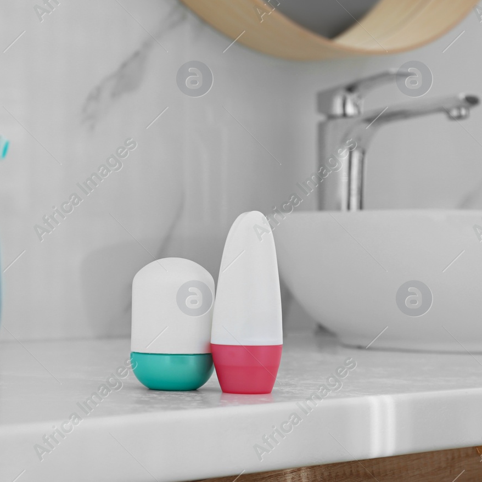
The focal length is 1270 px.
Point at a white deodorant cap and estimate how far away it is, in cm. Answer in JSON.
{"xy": [248, 287], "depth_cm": 77.8}
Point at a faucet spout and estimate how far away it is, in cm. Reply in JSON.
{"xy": [358, 139], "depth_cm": 121.7}
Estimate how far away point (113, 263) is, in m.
1.18
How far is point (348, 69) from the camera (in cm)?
132.8
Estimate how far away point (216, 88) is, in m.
1.25
